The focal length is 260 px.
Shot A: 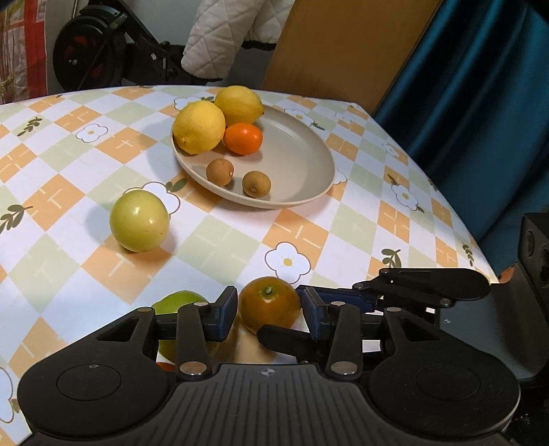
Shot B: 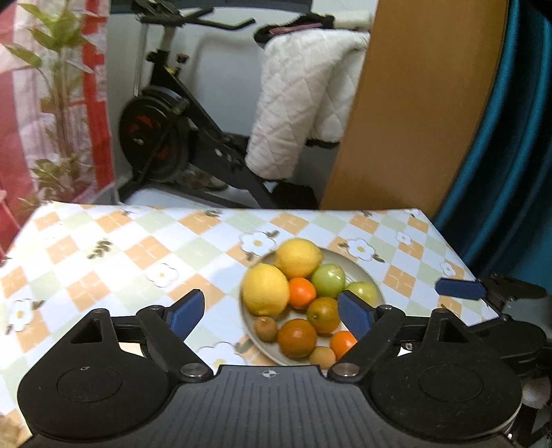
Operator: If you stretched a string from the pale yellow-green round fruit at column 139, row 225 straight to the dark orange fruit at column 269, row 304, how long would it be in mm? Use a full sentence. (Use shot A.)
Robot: Between the pale yellow-green round fruit at column 139, row 225 and the dark orange fruit at column 269, row 304, the distance is 104 millimetres.
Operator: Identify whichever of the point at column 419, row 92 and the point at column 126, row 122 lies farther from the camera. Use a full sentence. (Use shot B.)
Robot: Seen from the camera, of the point at column 419, row 92 and the point at column 126, row 122 the further one is the point at column 126, row 122.
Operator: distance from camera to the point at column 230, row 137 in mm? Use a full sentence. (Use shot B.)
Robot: The distance from the camera to the point at column 230, row 137 comes out to 837 millimetres.
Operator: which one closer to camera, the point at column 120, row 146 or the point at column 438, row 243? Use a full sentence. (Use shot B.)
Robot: Of the two, the point at column 120, row 146 and the point at column 438, row 243, the one nearest the camera is the point at column 438, row 243.
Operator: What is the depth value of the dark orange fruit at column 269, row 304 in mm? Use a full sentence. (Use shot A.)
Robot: Seen from the camera, the dark orange fruit at column 269, row 304 lies at a depth of 153 millimetres.
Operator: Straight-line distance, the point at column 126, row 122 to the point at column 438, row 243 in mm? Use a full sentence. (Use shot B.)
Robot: The real-world distance between the point at column 126, row 122 and the point at column 438, row 243 is approximately 1379 millimetres.
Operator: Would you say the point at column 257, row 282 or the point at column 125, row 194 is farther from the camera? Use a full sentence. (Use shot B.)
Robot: Comparing the point at column 125, row 194 and the point at column 257, row 282, the more distant object is the point at column 125, row 194.
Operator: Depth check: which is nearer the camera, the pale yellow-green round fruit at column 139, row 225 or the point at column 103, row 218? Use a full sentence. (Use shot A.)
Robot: Between the point at column 103, row 218 and the pale yellow-green round fruit at column 139, row 225, the nearer to the camera turns out to be the pale yellow-green round fruit at column 139, row 225.
